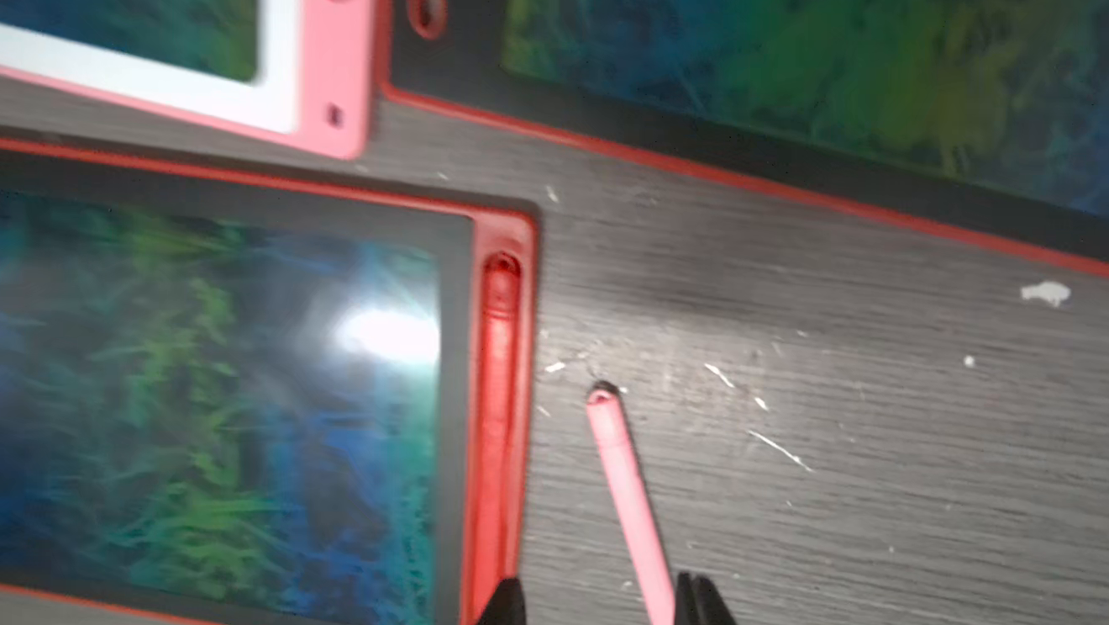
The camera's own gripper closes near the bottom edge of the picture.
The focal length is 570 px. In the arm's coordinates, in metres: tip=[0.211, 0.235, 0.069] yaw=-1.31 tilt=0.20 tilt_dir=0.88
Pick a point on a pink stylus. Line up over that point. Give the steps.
Pink stylus: pixel (606, 414)
Going straight down, the gripper lands at: (654, 411)
Offset right in the picture: about -0.012 m
Offset up in the picture: about 0.000 m
Picture right, in the arm's axes = (cos(yaw), sin(yaw)) = (cos(-1.31), sin(-1.31)) = (0.258, -0.966)
Picture up, in the arm's axes = (-sin(yaw), cos(yaw)) = (0.966, 0.258)
Move = offset right * picture right + offset up * picture up = -0.012 * (0.258, -0.966) + 0.000 * (0.966, 0.258) = (-0.003, 0.012) m
Target = tip + move = (0.211, 0.235) + (-0.003, 0.012) = (0.208, 0.247) m
Distance to move = sqrt((-0.003)^2 + 0.012^2) = 0.012 m
Lined up to begin with (within 0.02 m)? 0.012 < 0.02, so yes
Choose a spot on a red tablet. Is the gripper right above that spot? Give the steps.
Red tablet: pixel (186, 386)
Going straight down, the gripper lands at: (654, 411)
Offset right in the picture: about -0.131 m
Offset up in the picture: about 0.002 m
Picture right, in the arm's axes = (cos(yaw), sin(yaw)) = (cos(-1.31), sin(-1.31)) = (0.258, -0.966)
Picture up, in the arm's axes = (-sin(yaw), cos(yaw)) = (0.966, 0.258)
Move = offset right * picture right + offset up * picture up = -0.131 * (0.258, -0.966) + 0.002 * (0.966, 0.258) = (-0.032, 0.127) m
Target = tip + move = (0.211, 0.235) + (-0.032, 0.127) = (0.179, 0.362) m
Distance to move = sqrt((-0.032)^2 + 0.127^2) = 0.131 m
Lined up (within 0.02 m)? 0.131 >= 0.02, so no
